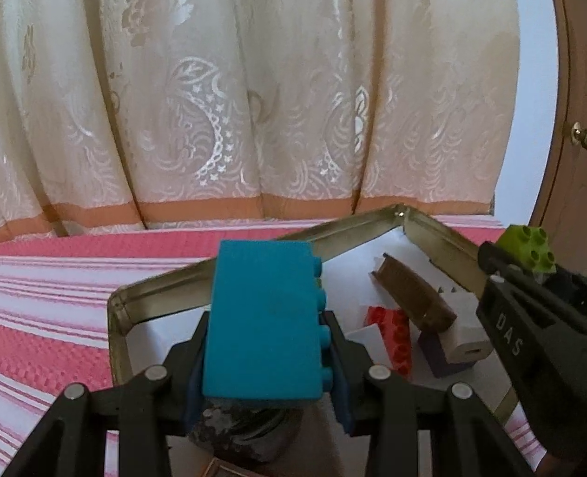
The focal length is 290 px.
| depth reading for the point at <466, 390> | 62 mm |
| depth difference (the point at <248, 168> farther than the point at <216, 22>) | 104 mm |
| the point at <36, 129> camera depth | 232 mm |
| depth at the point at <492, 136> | 309 mm |
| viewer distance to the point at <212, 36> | 211 mm |
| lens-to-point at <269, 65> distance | 254 mm |
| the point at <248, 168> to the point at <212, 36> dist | 152 mm |
